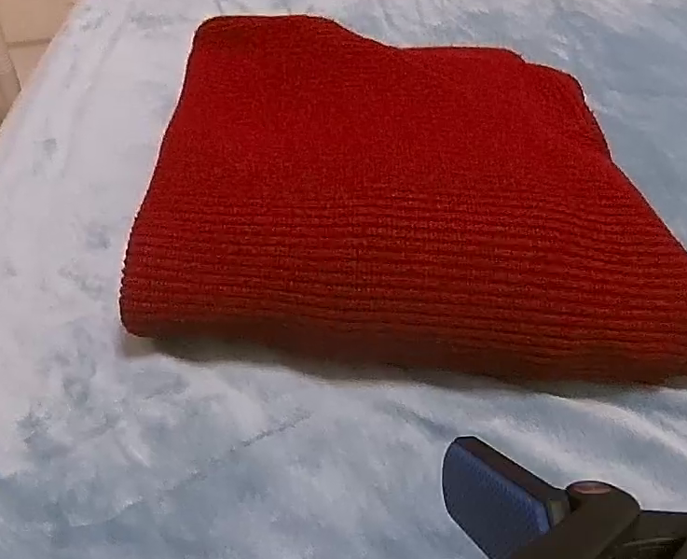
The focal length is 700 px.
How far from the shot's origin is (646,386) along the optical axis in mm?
372

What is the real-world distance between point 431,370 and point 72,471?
19.2cm

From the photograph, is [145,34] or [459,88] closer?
[459,88]

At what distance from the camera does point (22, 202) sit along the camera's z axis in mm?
453

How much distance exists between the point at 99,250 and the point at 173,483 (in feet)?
0.58

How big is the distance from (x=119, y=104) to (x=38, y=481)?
0.34 meters

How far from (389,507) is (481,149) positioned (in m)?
0.20

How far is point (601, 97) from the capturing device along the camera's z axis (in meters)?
0.58

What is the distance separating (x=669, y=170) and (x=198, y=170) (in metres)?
0.38

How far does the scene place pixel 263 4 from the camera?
2.158 ft

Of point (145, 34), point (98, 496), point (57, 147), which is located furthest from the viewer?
point (145, 34)

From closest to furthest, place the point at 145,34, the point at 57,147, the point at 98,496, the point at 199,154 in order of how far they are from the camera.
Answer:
the point at 98,496
the point at 199,154
the point at 57,147
the point at 145,34

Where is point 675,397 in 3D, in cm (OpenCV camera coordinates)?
(19.8, 6.7, 36.9)

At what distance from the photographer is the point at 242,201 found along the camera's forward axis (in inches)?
13.66

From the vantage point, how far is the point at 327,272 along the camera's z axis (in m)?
0.33

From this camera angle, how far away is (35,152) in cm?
49.2

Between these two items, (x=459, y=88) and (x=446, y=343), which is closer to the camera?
(x=446, y=343)

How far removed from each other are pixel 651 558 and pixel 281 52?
40.3cm

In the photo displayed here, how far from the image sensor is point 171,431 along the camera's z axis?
1.086 ft

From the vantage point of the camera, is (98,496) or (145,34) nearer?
(98,496)

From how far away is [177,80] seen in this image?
1.808ft

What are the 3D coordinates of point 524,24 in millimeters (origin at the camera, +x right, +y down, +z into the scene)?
(192, -256, 657)

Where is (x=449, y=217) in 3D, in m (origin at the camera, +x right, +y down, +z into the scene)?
(0.054, -0.030, 0.343)
